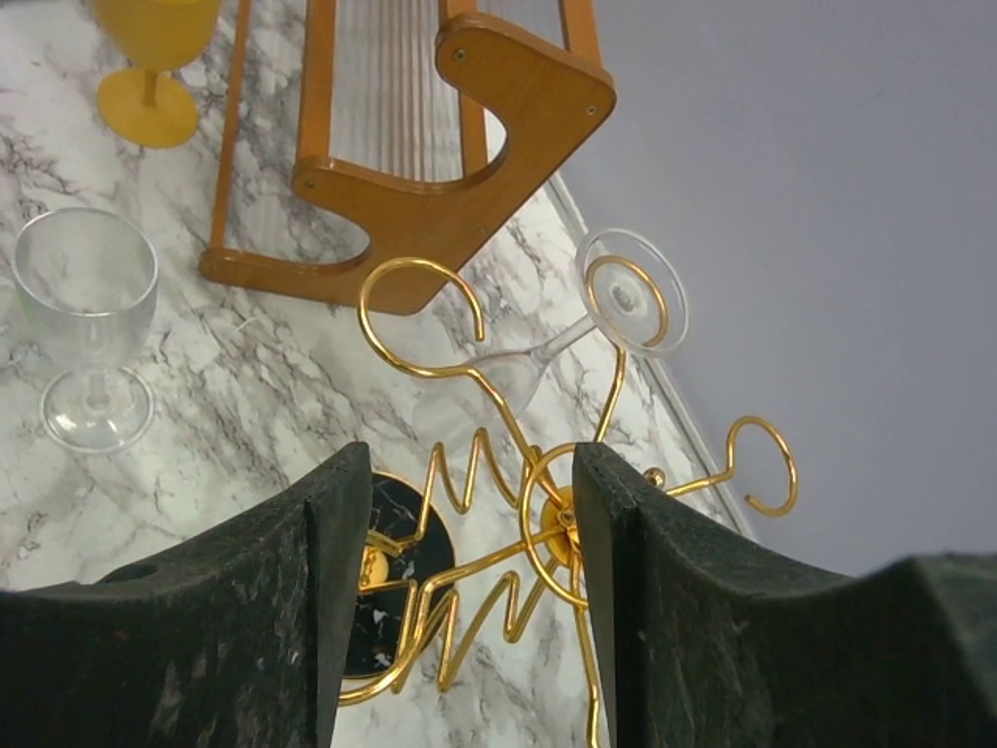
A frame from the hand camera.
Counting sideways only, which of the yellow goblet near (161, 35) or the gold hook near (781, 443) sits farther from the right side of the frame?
The yellow goblet
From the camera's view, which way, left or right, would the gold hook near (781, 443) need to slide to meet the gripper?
Left
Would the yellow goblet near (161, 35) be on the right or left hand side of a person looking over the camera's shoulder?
Left
